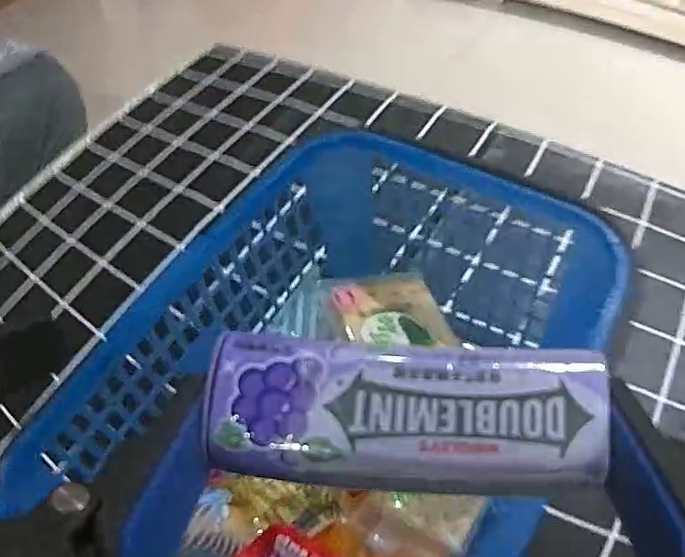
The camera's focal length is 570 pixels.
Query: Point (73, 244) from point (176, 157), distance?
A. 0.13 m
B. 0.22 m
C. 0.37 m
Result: A
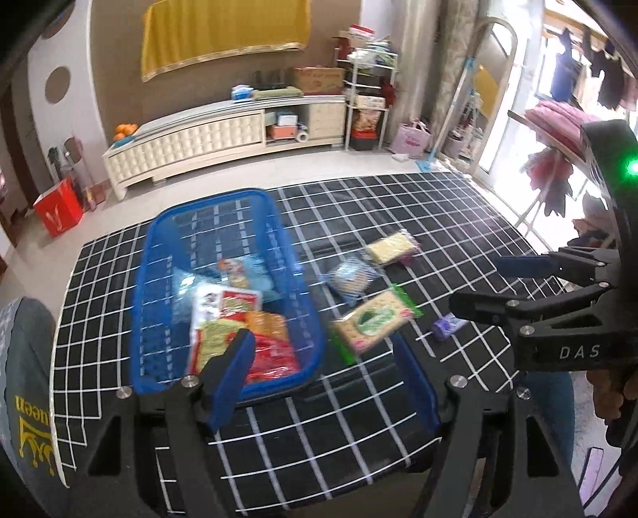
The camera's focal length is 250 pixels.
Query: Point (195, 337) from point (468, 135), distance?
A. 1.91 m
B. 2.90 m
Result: B
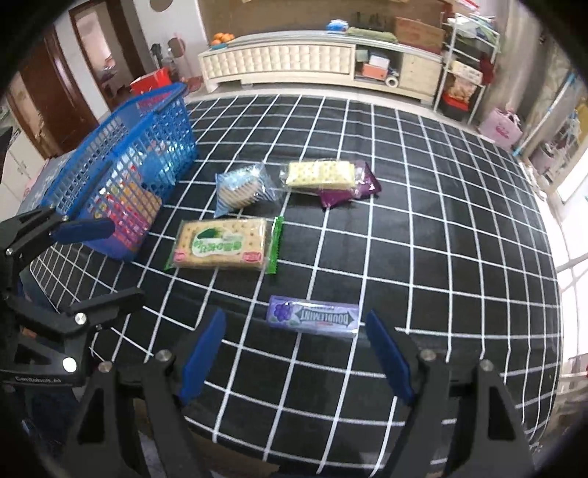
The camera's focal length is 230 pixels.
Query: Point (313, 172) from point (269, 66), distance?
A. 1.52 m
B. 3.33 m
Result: A
